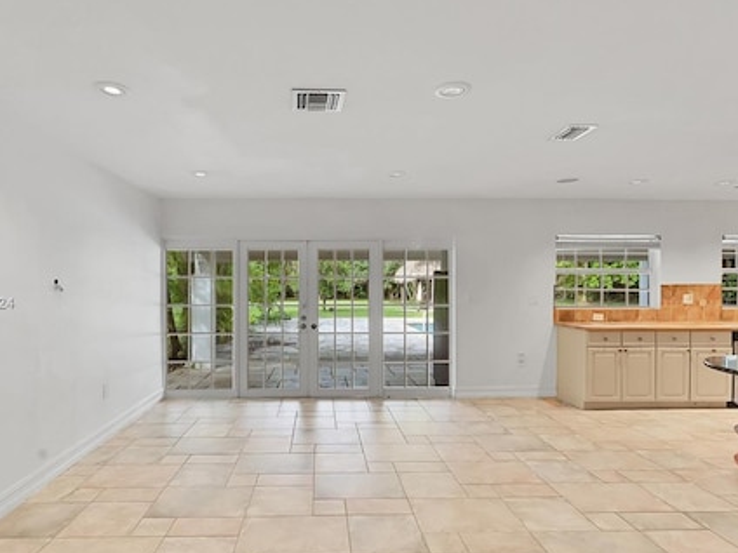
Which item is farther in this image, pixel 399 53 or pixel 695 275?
pixel 695 275

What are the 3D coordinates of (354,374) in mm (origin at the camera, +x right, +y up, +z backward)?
(-187, -1200, -6104)

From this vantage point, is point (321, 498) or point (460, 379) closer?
point (321, 498)

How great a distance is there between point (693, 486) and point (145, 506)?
141 inches

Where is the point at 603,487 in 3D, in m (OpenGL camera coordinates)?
(1.56, -1.42, -3.39)

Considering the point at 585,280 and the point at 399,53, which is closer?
the point at 399,53

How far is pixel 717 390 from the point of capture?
5.65 m

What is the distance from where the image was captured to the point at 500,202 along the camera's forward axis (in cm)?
625

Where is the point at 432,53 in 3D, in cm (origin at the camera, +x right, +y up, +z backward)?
(29, 102, -241)

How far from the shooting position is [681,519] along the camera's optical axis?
9.60ft

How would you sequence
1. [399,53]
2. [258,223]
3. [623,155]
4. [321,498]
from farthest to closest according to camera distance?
[258,223] > [623,155] > [321,498] > [399,53]

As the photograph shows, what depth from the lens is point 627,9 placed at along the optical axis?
2070 millimetres

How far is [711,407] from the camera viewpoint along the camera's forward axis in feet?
18.6

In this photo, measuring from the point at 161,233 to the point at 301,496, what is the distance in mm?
3903

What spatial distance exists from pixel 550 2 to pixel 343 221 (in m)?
4.20

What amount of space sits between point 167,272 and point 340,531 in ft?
13.8

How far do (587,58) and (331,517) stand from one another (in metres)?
2.74

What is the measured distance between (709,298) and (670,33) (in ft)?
16.9

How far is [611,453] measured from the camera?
13.5 ft

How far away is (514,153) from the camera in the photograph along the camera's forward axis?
4196 millimetres

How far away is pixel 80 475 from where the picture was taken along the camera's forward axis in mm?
3453

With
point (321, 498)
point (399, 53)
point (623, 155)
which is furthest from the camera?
point (623, 155)

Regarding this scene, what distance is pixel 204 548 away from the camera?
2.49 meters
